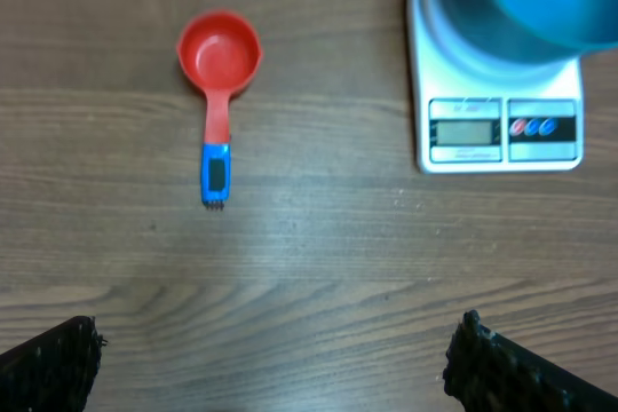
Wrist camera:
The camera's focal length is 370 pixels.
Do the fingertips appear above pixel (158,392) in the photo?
Yes.
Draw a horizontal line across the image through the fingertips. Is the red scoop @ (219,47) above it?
Yes.
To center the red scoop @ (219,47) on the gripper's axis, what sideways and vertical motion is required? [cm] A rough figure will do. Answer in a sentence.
In the gripper's frame, pointing the fingers straight at the red scoop @ (219,47) calls for a shift of 5 cm left and 6 cm up.
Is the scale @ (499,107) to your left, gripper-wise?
no
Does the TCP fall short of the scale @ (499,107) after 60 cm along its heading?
no
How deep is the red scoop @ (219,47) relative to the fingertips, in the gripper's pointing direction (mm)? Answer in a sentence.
The gripper's remaining advance to be level with the red scoop @ (219,47) is 273 mm.
